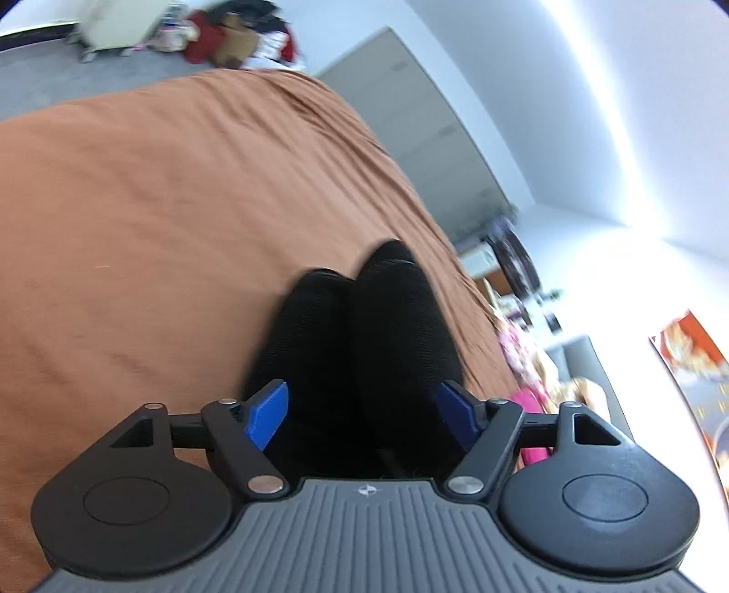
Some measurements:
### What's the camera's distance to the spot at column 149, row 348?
approx. 0.7 ft

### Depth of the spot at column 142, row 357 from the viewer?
approx. 0.7 ft

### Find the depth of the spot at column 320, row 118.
approx. 2.5 ft

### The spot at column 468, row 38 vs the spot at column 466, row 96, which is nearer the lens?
the spot at column 468, row 38

